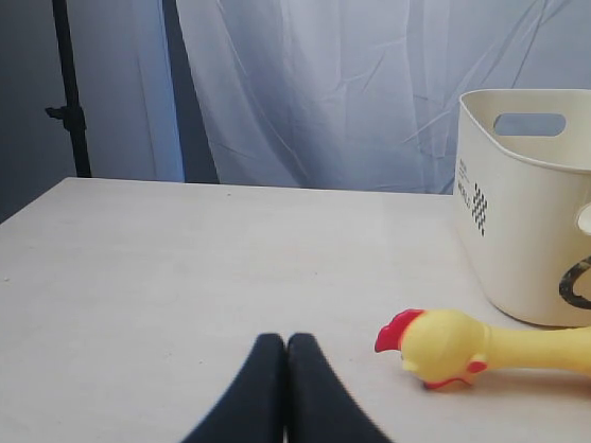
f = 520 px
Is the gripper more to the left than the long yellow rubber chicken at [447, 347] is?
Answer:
Yes.
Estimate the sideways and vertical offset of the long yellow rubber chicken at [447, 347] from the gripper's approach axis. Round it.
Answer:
Right 0.11 m, down 0.12 m.
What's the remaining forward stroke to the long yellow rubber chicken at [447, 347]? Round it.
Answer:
Approximately 0.20 m.
